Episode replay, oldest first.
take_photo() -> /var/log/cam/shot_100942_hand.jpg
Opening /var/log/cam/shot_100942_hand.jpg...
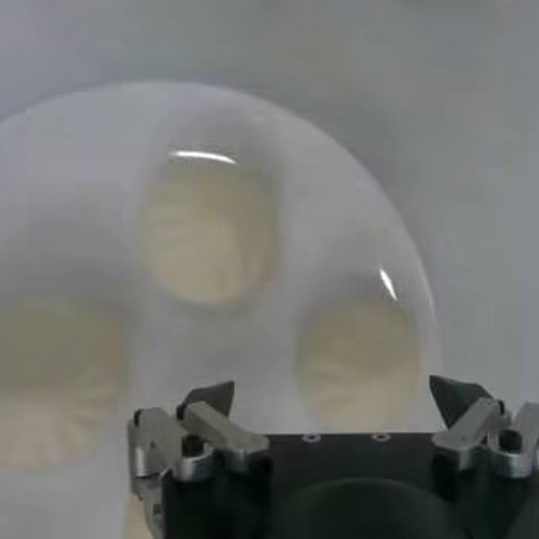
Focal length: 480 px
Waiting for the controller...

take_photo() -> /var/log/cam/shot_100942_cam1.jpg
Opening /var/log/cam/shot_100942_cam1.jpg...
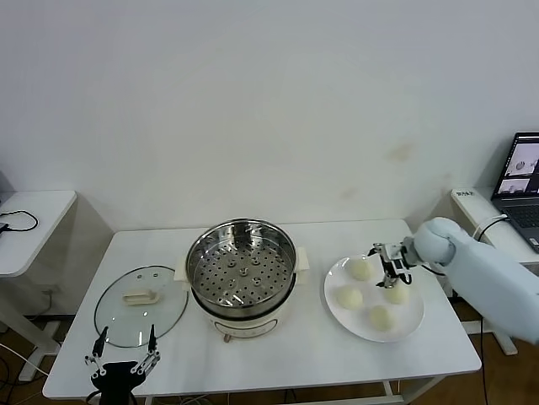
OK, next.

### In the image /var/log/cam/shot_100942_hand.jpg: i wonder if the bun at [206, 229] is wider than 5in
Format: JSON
{"result": false}

